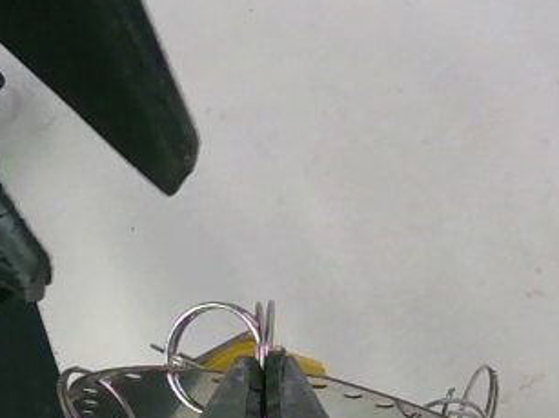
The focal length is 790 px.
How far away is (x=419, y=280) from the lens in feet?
1.24

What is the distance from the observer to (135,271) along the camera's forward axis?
1.422 ft

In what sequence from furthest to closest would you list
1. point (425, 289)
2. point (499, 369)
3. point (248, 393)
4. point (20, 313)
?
point (20, 313) → point (425, 289) → point (499, 369) → point (248, 393)

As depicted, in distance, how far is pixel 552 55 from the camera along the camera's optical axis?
42.1 cm

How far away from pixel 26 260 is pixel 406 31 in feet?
1.20

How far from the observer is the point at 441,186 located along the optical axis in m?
0.40

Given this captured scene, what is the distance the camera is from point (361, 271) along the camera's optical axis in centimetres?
38.9

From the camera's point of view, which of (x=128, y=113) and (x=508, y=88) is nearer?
(x=128, y=113)

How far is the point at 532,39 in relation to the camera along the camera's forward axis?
43.1 centimetres

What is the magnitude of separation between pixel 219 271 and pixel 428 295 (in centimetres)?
11.2

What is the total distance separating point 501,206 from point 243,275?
0.440 ft

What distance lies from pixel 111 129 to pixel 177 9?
390mm

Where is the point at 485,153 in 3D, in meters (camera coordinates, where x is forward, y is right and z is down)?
(0.402, 0.104, -0.027)

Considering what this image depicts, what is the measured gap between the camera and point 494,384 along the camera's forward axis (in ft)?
1.11

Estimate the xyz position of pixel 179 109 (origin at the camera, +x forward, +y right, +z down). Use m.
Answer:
(0.153, -0.019, -0.019)

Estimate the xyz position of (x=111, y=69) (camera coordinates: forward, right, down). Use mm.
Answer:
(152, -32, -26)

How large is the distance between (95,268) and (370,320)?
16.5 centimetres

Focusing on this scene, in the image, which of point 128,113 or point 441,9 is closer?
point 128,113

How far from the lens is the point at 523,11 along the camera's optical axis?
17.42 inches

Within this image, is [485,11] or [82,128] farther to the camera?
[82,128]

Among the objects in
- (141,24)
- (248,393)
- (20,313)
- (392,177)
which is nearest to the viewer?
(248,393)

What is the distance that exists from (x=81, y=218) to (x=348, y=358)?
19.1 centimetres

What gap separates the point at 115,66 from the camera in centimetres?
15.0
